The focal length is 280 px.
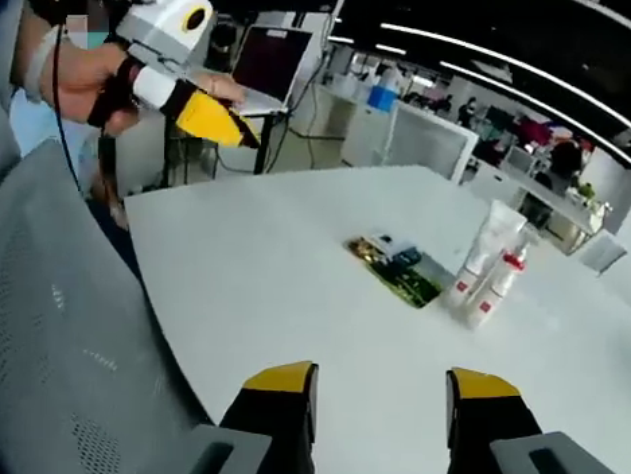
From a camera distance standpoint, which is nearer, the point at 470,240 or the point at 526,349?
the point at 526,349

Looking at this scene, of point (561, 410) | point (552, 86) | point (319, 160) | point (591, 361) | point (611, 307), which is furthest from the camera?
point (552, 86)

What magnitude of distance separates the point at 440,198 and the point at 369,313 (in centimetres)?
63.7

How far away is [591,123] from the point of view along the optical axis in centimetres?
322.0

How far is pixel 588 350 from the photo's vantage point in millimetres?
356

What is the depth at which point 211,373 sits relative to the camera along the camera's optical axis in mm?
257

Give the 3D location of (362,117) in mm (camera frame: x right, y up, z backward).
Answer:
(469, 1295, -2873)

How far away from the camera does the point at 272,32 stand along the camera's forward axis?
72.8 centimetres

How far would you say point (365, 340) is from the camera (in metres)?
0.34

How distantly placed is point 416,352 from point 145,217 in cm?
47.9

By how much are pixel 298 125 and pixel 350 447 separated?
395.2 cm

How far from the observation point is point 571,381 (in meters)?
0.29

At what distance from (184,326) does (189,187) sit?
1.123 feet

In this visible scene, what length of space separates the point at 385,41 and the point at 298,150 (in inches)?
139.42

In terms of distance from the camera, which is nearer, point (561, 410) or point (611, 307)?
point (561, 410)

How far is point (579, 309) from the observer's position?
1.604ft

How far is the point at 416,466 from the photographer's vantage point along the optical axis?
7.83 inches

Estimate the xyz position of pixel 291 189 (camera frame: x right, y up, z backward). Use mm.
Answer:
(-57, 108, -646)

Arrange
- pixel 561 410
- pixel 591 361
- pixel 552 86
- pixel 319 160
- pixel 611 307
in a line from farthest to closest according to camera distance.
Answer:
1. pixel 552 86
2. pixel 319 160
3. pixel 611 307
4. pixel 591 361
5. pixel 561 410

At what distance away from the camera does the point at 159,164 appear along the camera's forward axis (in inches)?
64.21

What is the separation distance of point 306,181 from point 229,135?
525mm

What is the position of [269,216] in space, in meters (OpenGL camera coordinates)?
(-0.087, 0.039, -0.534)

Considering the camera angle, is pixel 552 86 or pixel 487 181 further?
pixel 552 86
